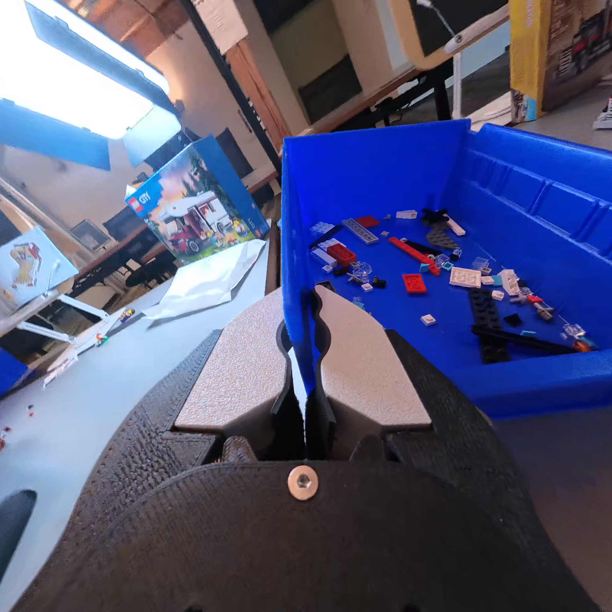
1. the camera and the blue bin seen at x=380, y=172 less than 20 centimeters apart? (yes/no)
no
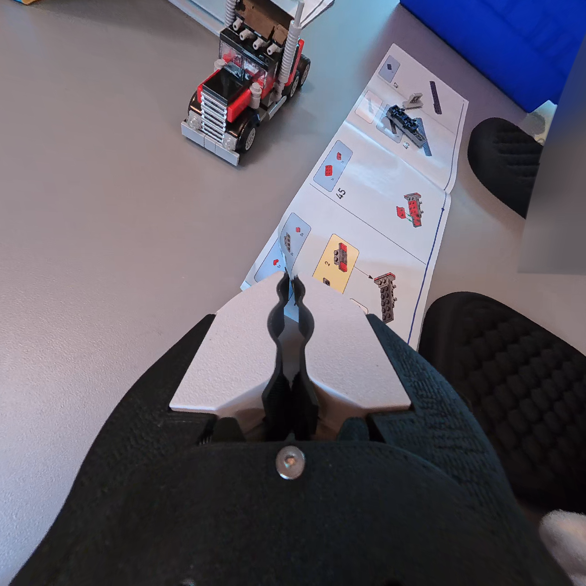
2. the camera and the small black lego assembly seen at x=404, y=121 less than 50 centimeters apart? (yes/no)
yes
